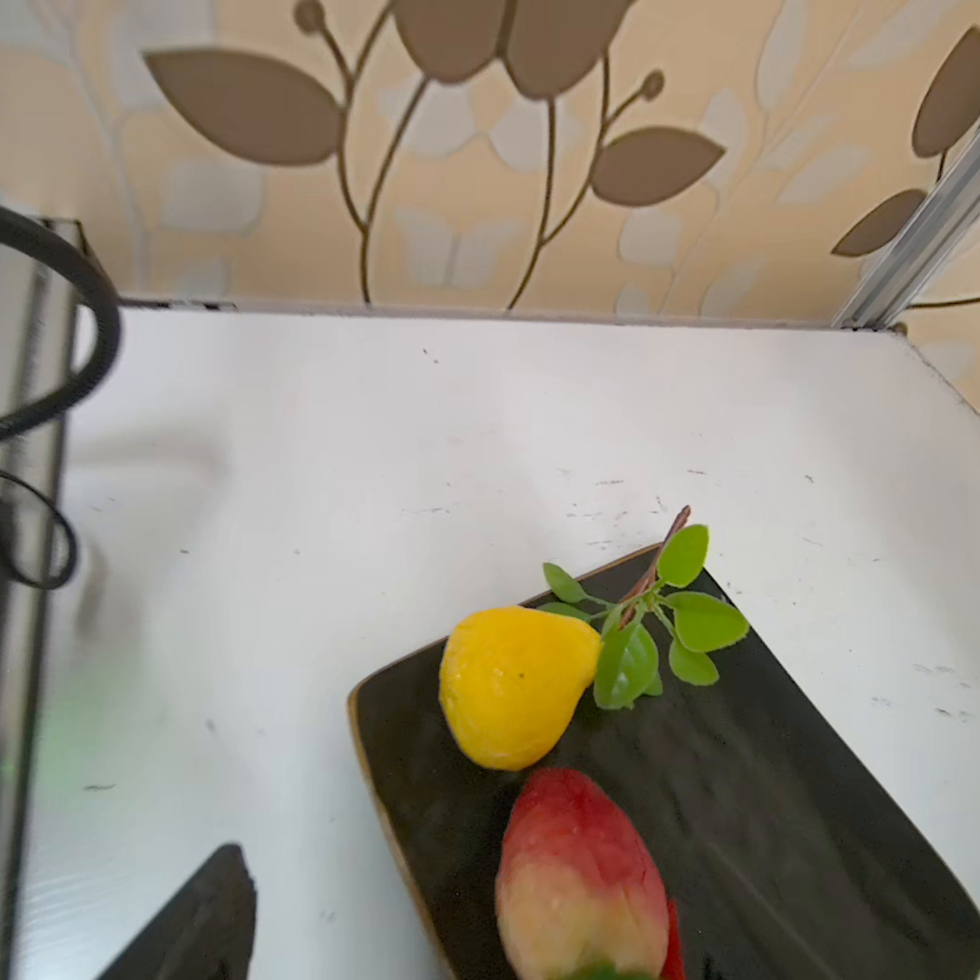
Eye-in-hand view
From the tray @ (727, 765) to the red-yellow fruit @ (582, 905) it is 12.3 cm.
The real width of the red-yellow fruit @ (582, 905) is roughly 5.2 cm.
